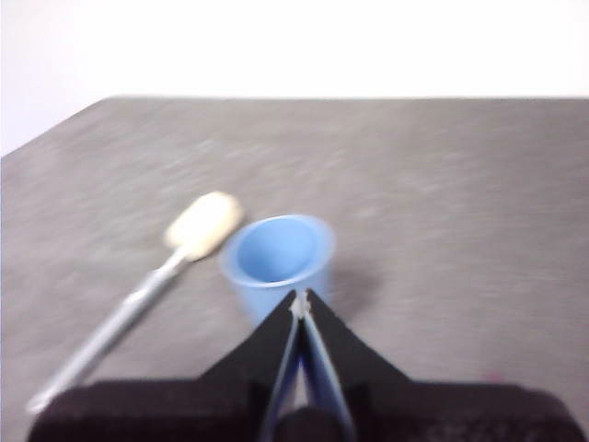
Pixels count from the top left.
**Question:** Discarding the one that sits higher in the picture, which of the cup or the grey handle is kept?
**Answer:** The grey handle.

**Question:** Of the cup and the grey handle, how many sit further left in the photo than the grey handle: none or one?
**Answer:** None.

**Question:** To bring the cup toward the grey handle, should the gripper drag it leftward in the image?
**Answer:** Yes.

